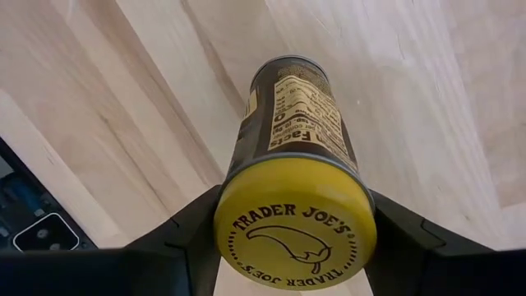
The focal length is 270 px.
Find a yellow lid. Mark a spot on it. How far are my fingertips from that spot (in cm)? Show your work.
Where the fingertips would meet: at (289, 194), depth ≈ 10.9 cm
Yellow lid: at (294, 227), depth ≈ 7.6 cm
Ahead = object depth − fingertip depth = 7.6 − 10.9 = -3.3 cm
Right of the fingertips ≈ -0.2 cm
Down from the fingertips ≈ 0.4 cm
Total distance = √(ahead² + right² + down²) = √((-3.3)² + (-0.2)² + 0.4²) = 3.3 cm
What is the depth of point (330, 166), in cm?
7.5
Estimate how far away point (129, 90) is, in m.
0.21
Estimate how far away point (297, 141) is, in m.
0.08
